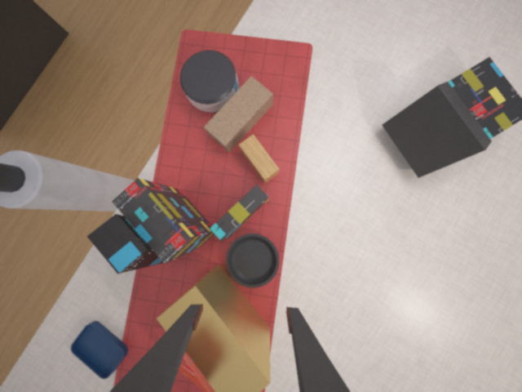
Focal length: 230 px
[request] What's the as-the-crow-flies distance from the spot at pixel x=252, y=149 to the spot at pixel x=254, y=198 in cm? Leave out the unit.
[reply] 7.4
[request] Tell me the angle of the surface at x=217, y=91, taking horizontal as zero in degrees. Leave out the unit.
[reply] 1
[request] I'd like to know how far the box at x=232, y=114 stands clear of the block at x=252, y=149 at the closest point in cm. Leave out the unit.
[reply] 1.3
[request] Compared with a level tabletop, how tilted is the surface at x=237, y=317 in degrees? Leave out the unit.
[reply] 90
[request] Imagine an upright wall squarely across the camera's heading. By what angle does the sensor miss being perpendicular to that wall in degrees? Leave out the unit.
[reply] 5
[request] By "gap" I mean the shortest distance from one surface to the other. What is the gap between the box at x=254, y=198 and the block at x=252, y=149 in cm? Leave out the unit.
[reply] 1.3
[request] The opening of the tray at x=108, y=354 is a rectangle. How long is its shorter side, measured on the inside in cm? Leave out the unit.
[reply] 4.6
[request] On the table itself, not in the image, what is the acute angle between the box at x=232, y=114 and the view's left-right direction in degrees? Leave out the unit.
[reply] 48
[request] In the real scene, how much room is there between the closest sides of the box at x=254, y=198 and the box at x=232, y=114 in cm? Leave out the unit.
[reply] 7.4
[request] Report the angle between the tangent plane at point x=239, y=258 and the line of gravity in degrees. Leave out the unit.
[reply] 89
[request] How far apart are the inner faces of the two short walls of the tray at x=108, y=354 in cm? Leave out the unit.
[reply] 7.0
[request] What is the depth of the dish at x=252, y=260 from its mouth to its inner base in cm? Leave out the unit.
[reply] 1.0
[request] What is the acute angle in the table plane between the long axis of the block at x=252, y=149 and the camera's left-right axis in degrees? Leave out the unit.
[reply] 54
